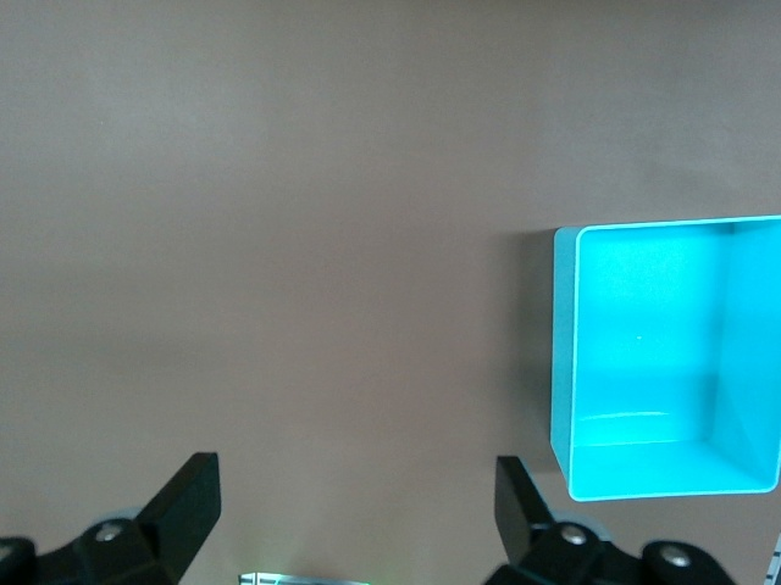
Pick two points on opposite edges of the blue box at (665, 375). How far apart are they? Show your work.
Physical size ~ 32.6 cm
Endpoints: (665, 222), (665, 495)
Size in the image = 495 - 222 = 273 px
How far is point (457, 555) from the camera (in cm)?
68.8
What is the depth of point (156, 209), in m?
0.576
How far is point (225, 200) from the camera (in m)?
0.573
